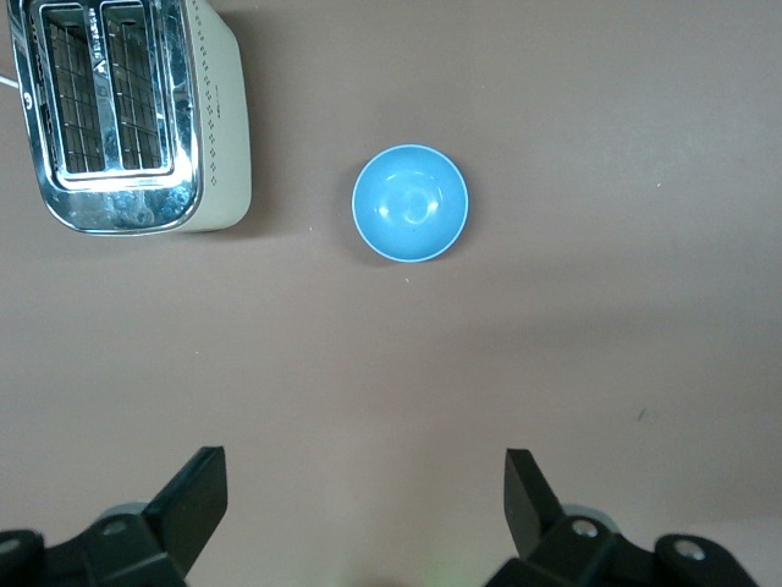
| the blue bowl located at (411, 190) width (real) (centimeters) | 13.8 |
